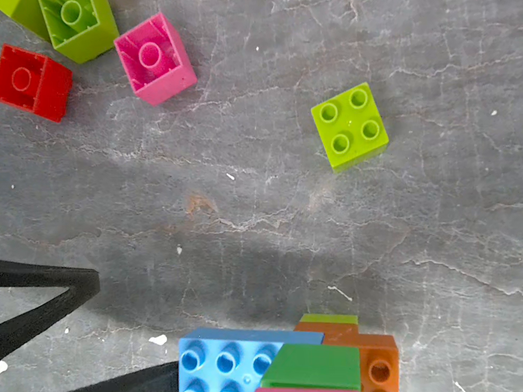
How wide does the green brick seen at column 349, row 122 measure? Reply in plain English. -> That'd be about 3.2cm.
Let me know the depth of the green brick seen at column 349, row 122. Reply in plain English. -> 18.1cm or so.
